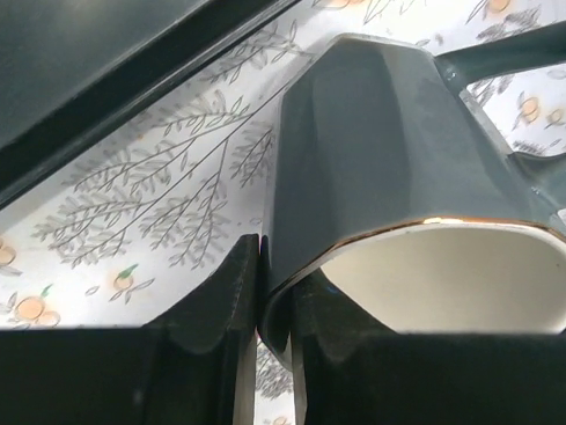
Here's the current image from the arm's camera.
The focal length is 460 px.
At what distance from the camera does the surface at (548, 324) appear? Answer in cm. 12.2 cm or so.
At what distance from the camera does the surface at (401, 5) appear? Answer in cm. 19.5 cm or so.
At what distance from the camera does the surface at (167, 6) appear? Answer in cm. 16.8 cm or so.
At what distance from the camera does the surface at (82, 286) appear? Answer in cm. 21.1 cm or so.
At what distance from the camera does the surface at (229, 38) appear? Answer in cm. 15.9 cm or so.
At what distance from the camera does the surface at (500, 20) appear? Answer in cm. 21.1 cm or so.
